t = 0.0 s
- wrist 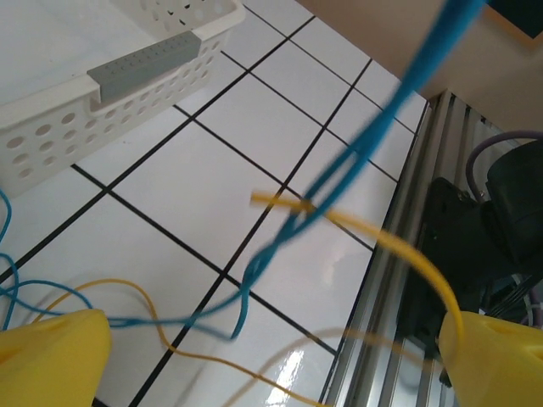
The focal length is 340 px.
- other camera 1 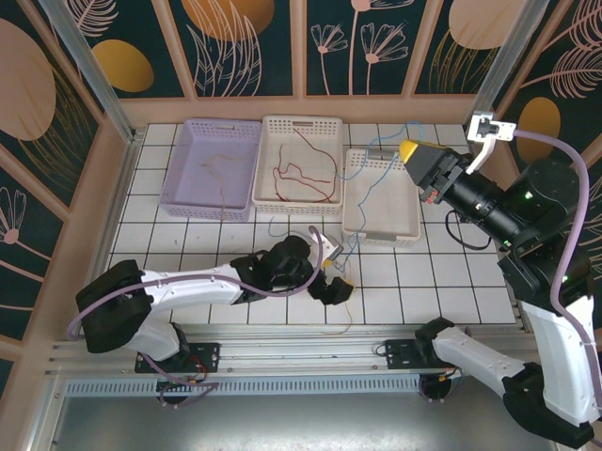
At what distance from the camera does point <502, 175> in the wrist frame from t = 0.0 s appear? approx. 9.6in
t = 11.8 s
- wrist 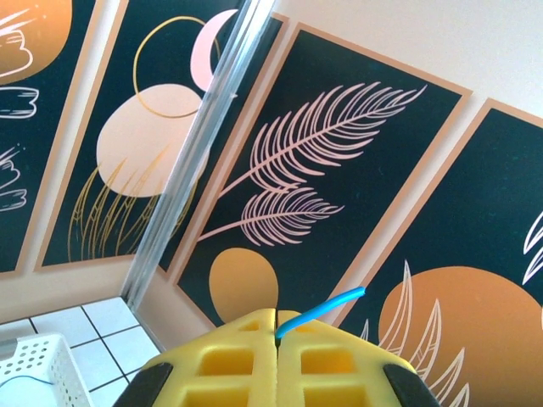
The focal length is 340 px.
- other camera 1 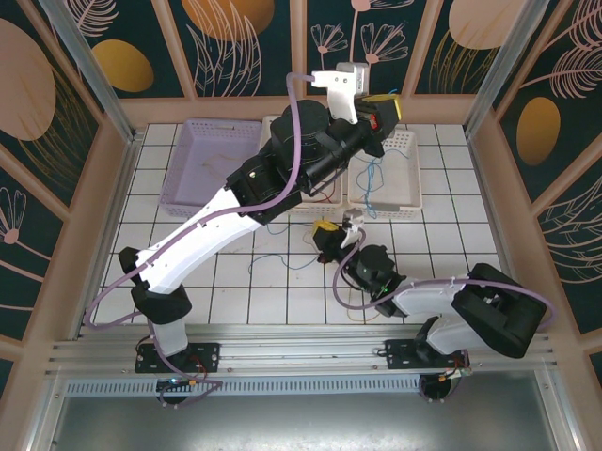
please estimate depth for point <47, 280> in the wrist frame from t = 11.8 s approx. 26.0in
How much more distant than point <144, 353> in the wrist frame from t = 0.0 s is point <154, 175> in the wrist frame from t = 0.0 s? approx. 2.3in
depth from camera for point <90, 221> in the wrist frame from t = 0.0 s approx. 8.6in
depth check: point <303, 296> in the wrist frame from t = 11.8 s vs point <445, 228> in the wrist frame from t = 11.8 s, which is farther point <303, 296> in the wrist frame from t = 11.8 s
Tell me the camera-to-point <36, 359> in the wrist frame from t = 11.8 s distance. approx. 22.0in
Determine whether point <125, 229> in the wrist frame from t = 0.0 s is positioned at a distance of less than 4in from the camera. no
